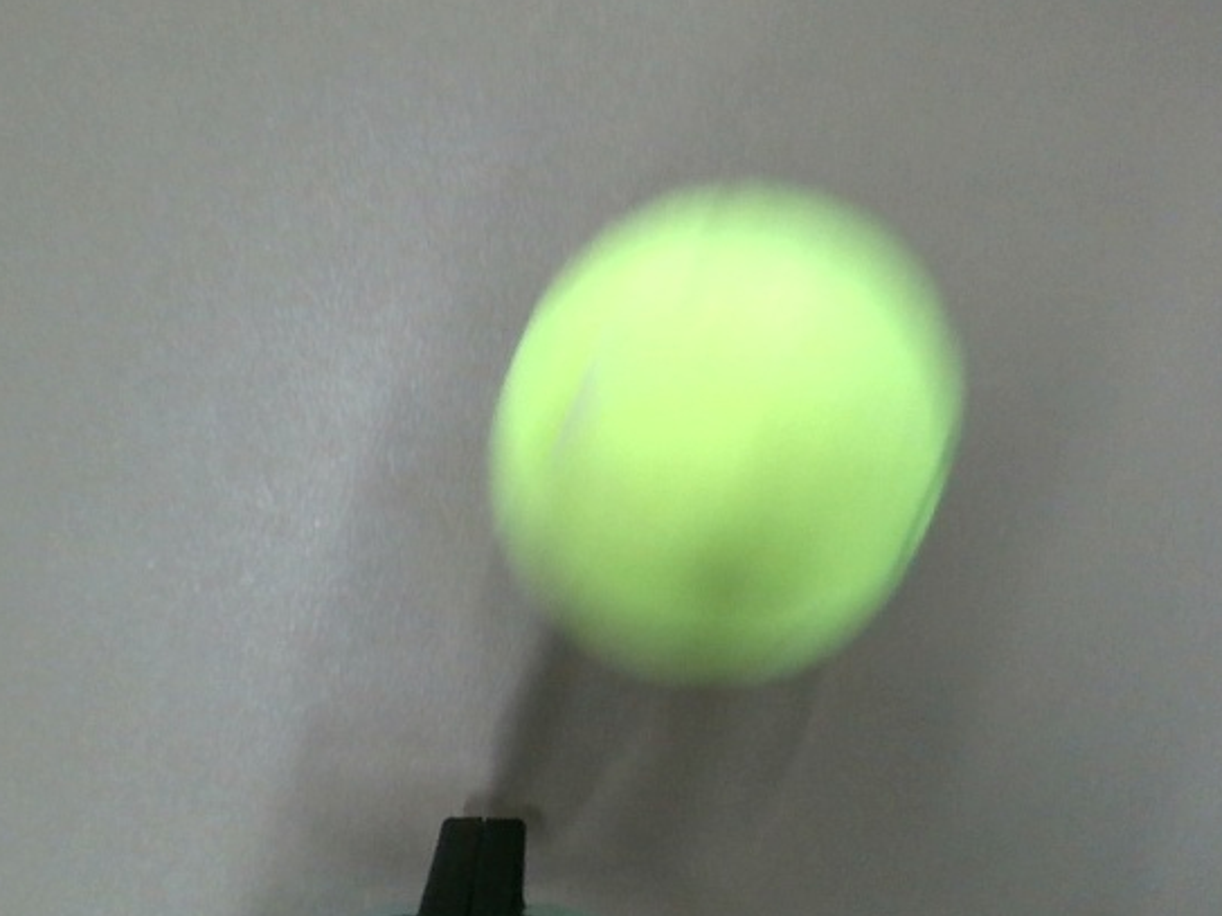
Prompt: How wide is the tennis ball from the gripper's point of view? Reply in plain English.
Response: Just about 80 millimetres.

